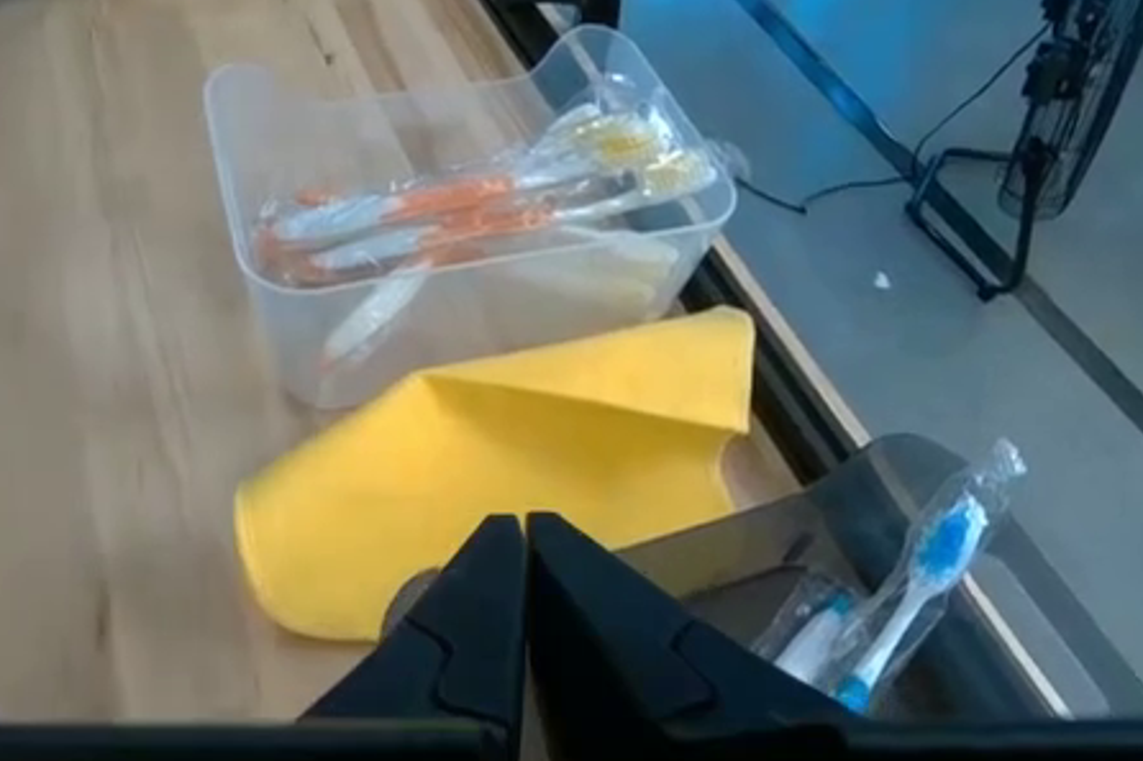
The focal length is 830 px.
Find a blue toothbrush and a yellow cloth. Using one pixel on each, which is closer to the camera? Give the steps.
Blue toothbrush: at (941, 557), depth ≈ 24.4 cm
Yellow cloth: at (583, 426), depth ≈ 32.6 cm
Depths: 24.4 < 32.6
Closer to the camera: blue toothbrush
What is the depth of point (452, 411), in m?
0.323
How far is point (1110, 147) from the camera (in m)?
2.072
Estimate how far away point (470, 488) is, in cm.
32.0
